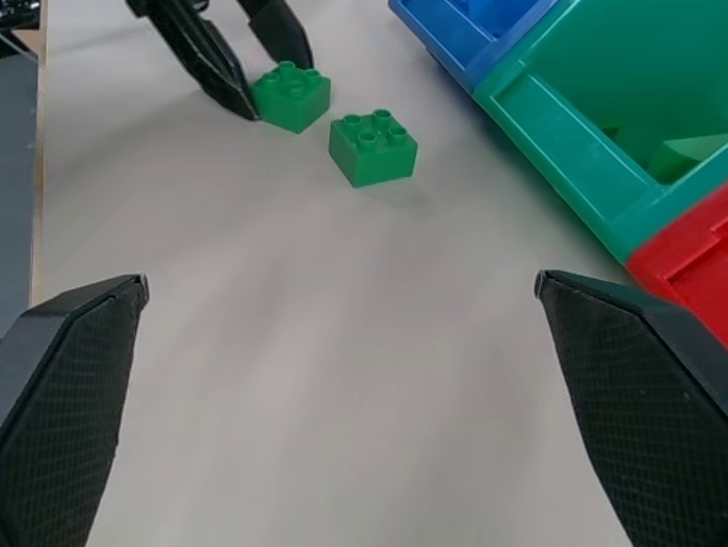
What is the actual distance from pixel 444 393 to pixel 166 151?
6.83 inches

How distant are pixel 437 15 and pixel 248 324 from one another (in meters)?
0.213

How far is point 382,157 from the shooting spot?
26.0 centimetres

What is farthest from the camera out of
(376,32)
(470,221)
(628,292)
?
(376,32)

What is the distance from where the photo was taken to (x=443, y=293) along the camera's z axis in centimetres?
22.4

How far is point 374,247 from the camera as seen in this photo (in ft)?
0.783

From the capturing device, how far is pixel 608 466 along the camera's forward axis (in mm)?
85

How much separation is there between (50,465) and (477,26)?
287 mm

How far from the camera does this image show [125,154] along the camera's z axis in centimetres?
26.4

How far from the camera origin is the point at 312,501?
16.5 cm

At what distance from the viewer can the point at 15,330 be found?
0.224ft

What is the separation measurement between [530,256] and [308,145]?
0.393 feet

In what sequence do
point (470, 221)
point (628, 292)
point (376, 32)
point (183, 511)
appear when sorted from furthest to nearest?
point (376, 32) → point (470, 221) → point (183, 511) → point (628, 292)

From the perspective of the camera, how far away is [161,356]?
19.1 cm

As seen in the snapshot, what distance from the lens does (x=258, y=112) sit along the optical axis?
29.2 centimetres

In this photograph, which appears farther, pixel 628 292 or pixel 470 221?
pixel 470 221

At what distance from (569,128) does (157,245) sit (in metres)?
0.176

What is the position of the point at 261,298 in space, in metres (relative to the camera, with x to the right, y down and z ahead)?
(-0.038, 0.009, 0.214)

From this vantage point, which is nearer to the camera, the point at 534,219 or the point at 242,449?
the point at 242,449

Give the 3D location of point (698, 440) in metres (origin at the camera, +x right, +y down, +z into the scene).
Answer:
(0.037, 0.019, 0.067)

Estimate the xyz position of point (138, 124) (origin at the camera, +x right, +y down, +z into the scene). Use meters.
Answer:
(-0.115, -0.077, 0.282)

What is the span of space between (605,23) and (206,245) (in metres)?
0.205

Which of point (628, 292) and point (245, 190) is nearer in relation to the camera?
point (628, 292)
